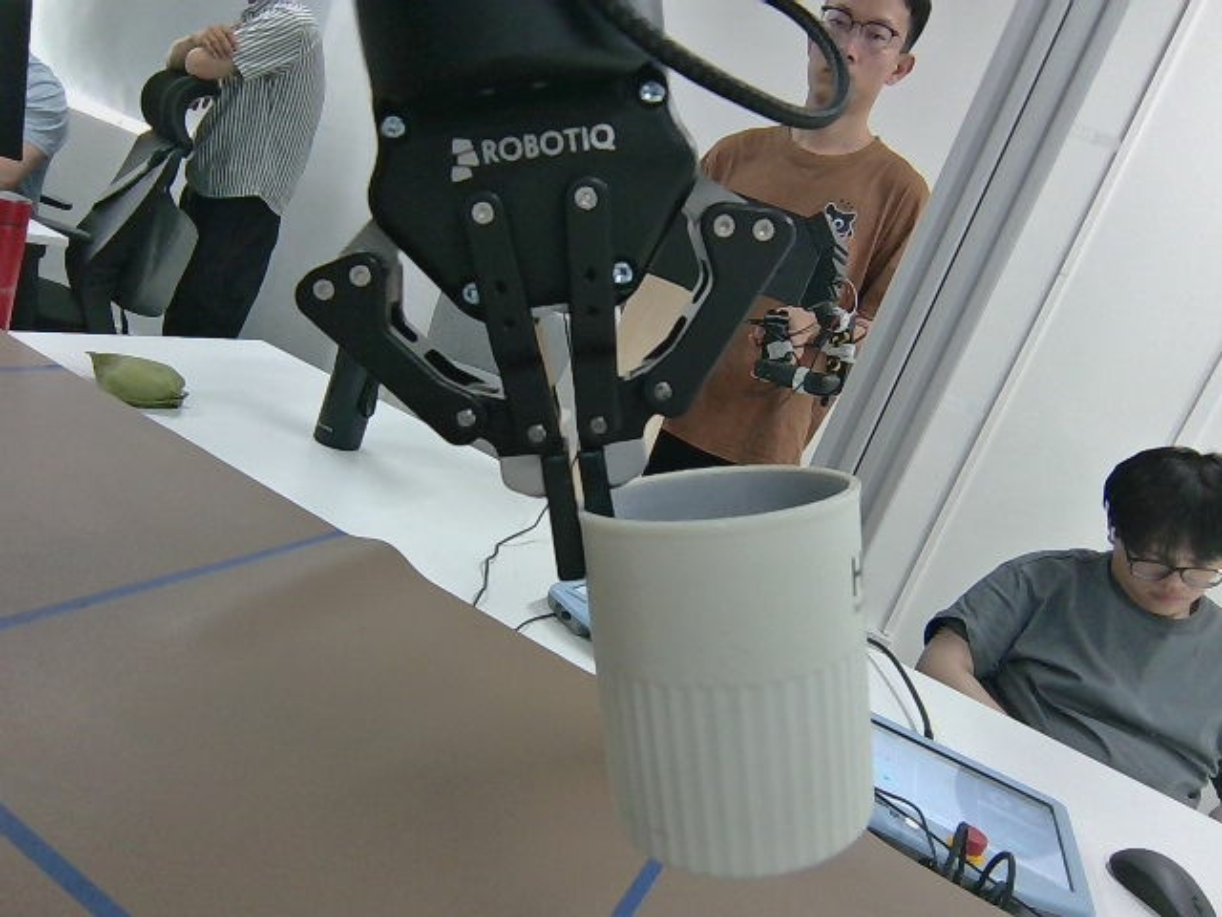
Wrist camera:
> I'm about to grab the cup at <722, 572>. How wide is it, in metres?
Maybe 0.069 m.
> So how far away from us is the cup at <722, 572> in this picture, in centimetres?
Looks like 20.7 cm.
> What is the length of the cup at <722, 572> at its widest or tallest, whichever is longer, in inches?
4.6 in.
